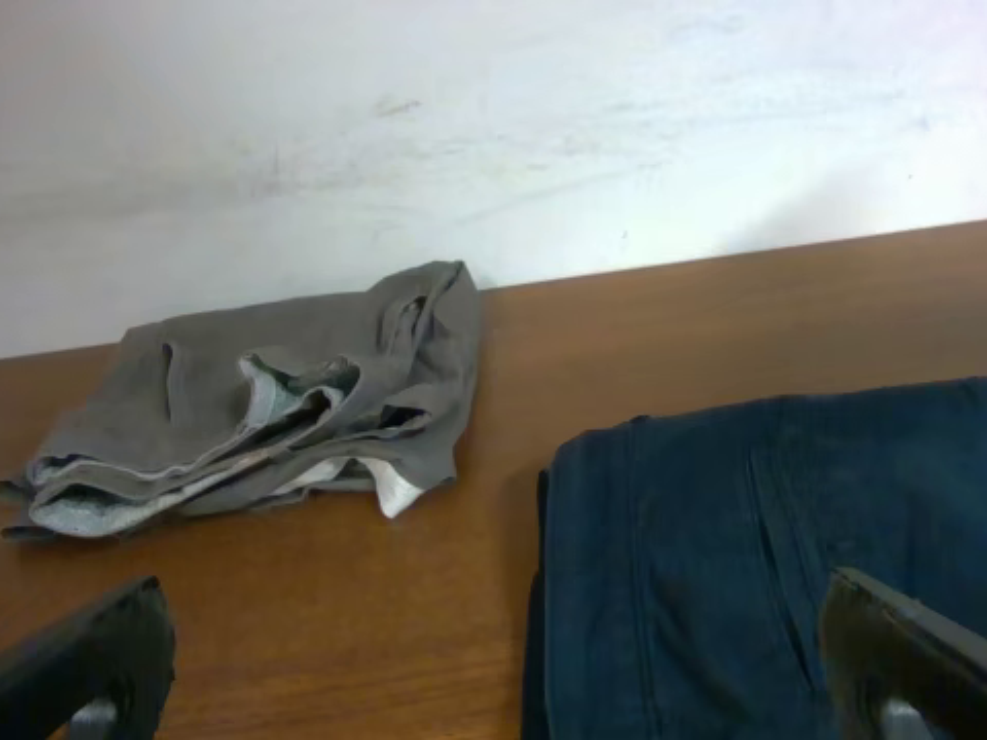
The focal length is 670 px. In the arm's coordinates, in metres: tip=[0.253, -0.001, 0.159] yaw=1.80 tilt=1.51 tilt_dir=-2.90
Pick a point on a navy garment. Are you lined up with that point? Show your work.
Navy garment: at (965, 486)
Spot straight below the gripper: below the picture
Error right in the picture ≈ 0.205 m
Error up in the picture ≈ 0.180 m
Picture right, in the arm's axes = (cos(yaw), sin(yaw)) = (cos(1.80), sin(1.80)) = (-0.227, 0.974)
Picture up, in the arm's axes = (-sin(yaw), cos(yaw)) = (-0.974, -0.227)
Move = error right · picture right + error up · picture up = 0.205 · (-0.227, 0.974) + 0.180 · (-0.974, -0.227) = (-0.222, 0.159) m
Goal = tip + move = (0.253, -0.001) + (-0.222, 0.159) = (0.031, 0.158) m
Length of the move = √((-0.222)² + 0.159²) = 0.273 m
Lined up (within 0.02 m)? 0.273 ≥ 0.02, so no
